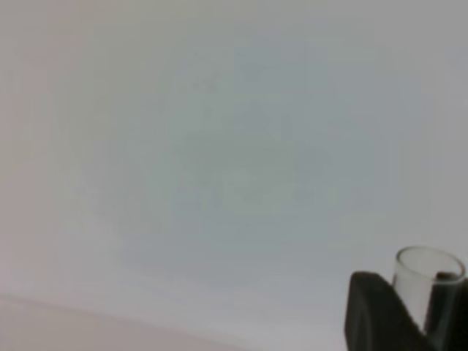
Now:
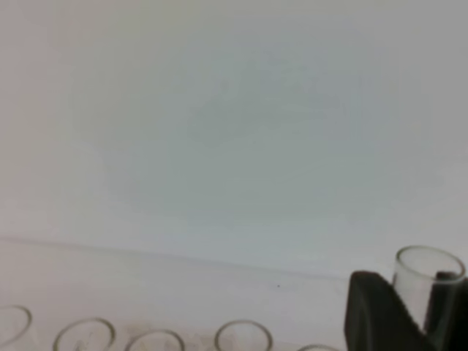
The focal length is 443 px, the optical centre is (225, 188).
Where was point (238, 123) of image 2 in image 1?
[245, 226]
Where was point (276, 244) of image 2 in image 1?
[272, 338]
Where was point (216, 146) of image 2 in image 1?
[223, 244]
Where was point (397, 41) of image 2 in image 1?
[389, 174]
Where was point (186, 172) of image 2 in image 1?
[193, 264]
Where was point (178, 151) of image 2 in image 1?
[188, 245]
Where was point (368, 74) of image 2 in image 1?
[362, 199]
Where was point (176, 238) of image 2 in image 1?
[178, 323]
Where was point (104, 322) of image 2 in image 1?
out of view
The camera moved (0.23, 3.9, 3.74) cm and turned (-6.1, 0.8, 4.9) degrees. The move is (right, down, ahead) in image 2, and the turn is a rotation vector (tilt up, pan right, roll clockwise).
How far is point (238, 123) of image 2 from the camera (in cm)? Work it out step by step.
Same point in image 1: (245, 226)
Lens distortion: small
Without the rotation = (245, 226) rotated by (6.1, -0.8, -4.9) degrees = (240, 177)
Shift in y = 177 − 123 = 54 px
Pixels from centre = 177 − 188 = -11 px
Depth = (focal length × move down − pixels from centre × move ahead) ÷ shift = (443 × 3.9 − (-11) × 3.74) ÷ 54 = (1727.7 − (-41.14)) ÷ 54 = 1768.84 ÷ 54 = 32.8 cm
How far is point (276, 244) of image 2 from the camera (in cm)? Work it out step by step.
Same point in image 1: (272, 338)
Lens distortion: small
Without the rotation = (272, 338) rotated by (6.1, -0.8, -4.9) degrees = (275, 283)
Shift in y = 283 − 244 = 39 px
Pixels from centre = 283 − 188 = 95 px
Depth = (focal length × move down − pixels from centre × move ahead) ÷ shift = (443 × 3.9 − 95 × 3.74) ÷ 39 = (1727.7 − 355.3) ÷ 39 = 1372.4 ÷ 39 = 35.2 cm
